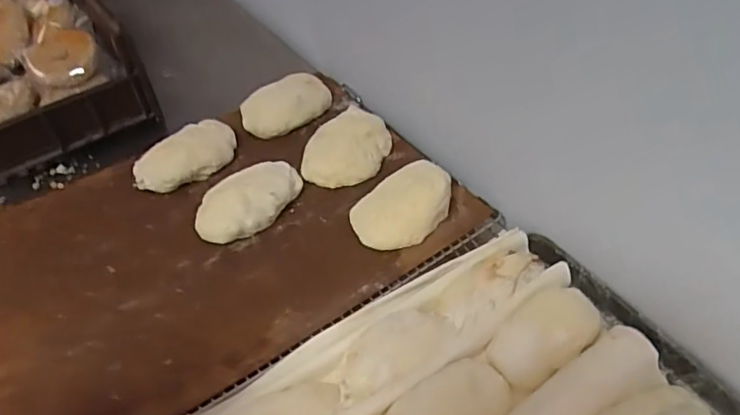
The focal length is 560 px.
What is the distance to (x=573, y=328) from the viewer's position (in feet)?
1.854

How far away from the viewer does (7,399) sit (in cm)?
53.5

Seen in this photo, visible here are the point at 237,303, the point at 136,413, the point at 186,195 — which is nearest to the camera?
the point at 136,413

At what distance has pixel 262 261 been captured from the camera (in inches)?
26.22

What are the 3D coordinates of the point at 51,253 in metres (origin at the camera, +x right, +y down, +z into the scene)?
(-0.376, 0.055, 0.666)

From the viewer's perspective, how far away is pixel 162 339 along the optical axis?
59.5 centimetres

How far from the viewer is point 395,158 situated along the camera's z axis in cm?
78.0

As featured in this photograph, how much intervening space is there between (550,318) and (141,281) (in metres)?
0.452

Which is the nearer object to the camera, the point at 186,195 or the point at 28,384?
the point at 28,384

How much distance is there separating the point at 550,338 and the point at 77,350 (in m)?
0.489

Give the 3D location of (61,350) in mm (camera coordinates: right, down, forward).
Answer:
(-321, 149, 581)

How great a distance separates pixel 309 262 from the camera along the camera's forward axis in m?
0.662

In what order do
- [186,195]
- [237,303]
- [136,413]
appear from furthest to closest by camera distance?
[186,195] → [237,303] → [136,413]

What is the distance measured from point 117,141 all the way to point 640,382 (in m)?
0.728

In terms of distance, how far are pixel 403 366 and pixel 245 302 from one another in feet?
0.649

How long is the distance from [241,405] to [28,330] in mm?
254

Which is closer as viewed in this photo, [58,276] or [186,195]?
[58,276]

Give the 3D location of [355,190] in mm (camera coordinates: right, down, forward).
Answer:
(-18, -21, 730)

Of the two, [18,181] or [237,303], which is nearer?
[237,303]

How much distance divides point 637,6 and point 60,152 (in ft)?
2.443

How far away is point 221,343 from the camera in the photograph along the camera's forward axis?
0.593 meters

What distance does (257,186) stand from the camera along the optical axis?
68.7cm

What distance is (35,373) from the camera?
21.97 inches
